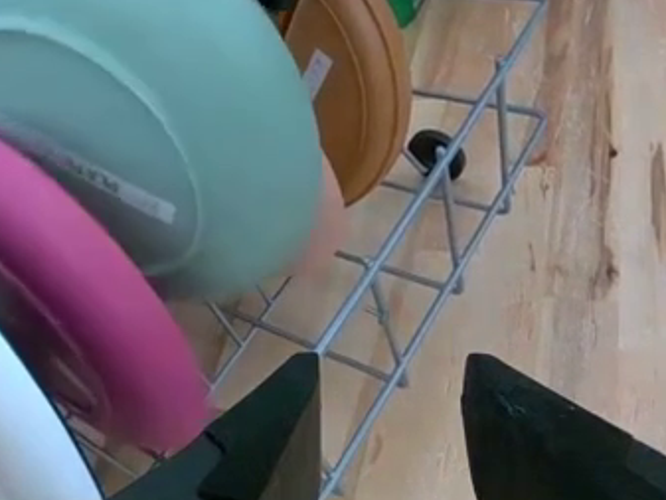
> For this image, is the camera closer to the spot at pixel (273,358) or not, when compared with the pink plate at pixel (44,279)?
No
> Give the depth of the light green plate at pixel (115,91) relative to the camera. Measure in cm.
23.5 cm
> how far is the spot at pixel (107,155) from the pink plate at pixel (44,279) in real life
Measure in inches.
2.2 in
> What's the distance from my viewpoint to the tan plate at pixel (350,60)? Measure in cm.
34.5 cm
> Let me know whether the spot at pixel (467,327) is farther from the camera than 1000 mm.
No
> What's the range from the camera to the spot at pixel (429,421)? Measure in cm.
37.1 cm
